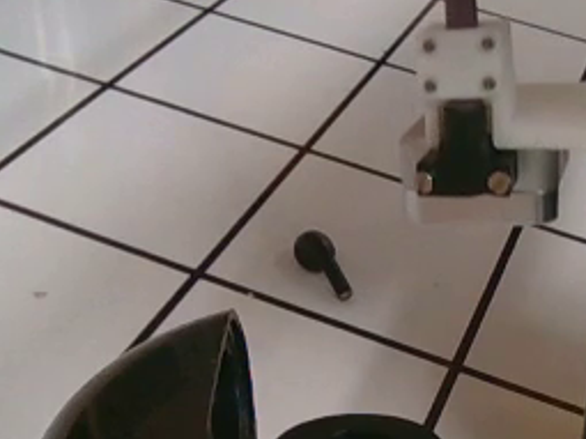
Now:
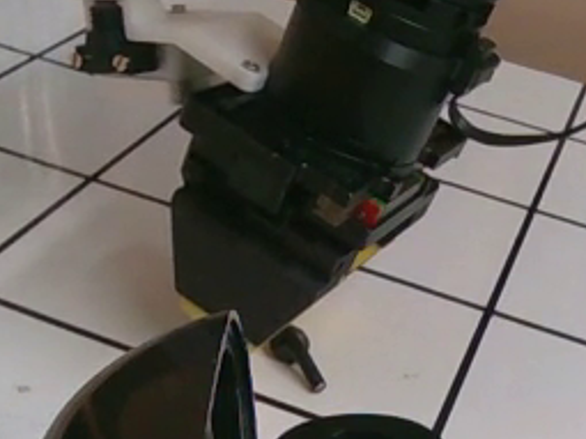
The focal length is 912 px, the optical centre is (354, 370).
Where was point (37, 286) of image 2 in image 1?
[55, 193]
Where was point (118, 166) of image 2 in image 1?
[135, 72]
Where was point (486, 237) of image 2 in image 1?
hidden
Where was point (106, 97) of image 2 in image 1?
[123, 5]
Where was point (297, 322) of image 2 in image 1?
[322, 230]
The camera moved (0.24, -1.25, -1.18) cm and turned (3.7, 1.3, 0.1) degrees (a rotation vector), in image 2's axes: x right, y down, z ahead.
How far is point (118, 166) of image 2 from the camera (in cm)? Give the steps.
Match in image 1: (135, 72)
Lens distortion: small
Without the rotation = (135, 72) rotated by (-3.7, -1.3, -0.1) degrees = (117, 135)
Parallax in y = 135 - 166 = -31 px
Pixels from centre = 135 - 370 = -235 px
Depth = (focal length * move down - pixels from centre * move ahead) / parallax = (912 * (-1.25) - (-235) * (-1.18)) / (-31) = (-1140 - 277.3) / (-31) = -1417.3 / (-31) = 45.7 cm
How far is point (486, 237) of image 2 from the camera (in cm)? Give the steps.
Match in image 1: hidden, so can't triangulate
Depth by eye ≈ 44.9 cm
